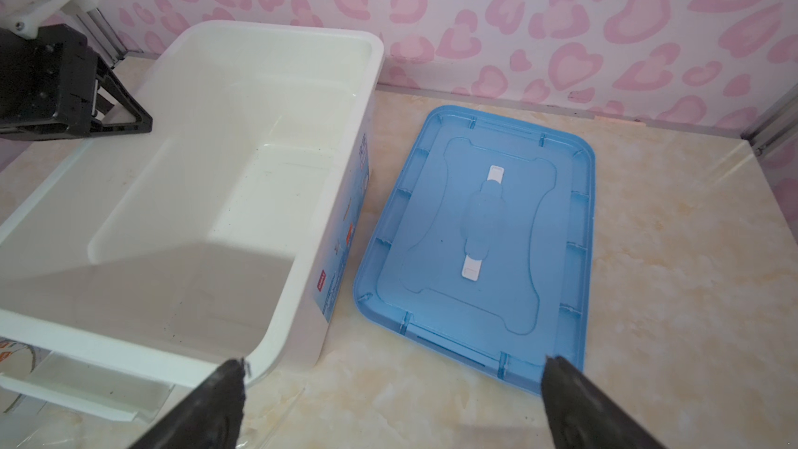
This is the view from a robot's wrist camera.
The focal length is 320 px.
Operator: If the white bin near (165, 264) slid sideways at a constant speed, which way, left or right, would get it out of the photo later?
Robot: Right
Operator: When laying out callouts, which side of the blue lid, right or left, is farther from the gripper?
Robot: Right
